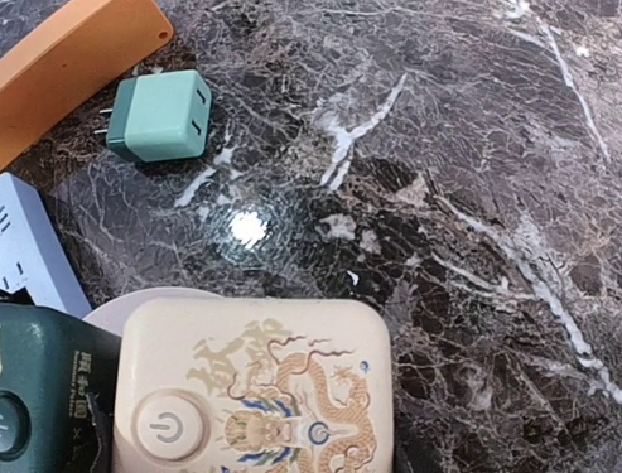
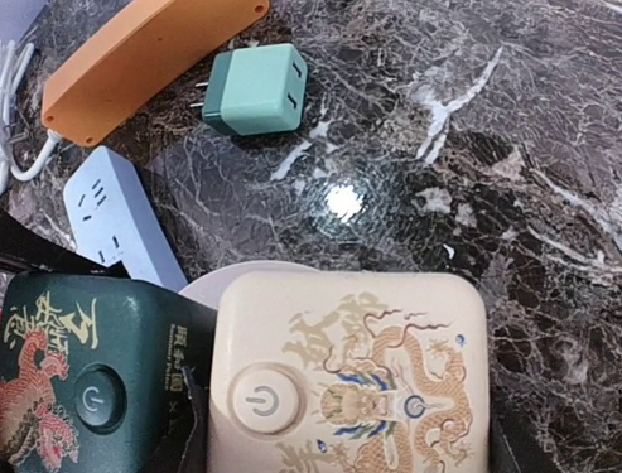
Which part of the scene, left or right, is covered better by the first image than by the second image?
Right
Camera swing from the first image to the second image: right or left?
Left
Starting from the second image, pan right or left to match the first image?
Right
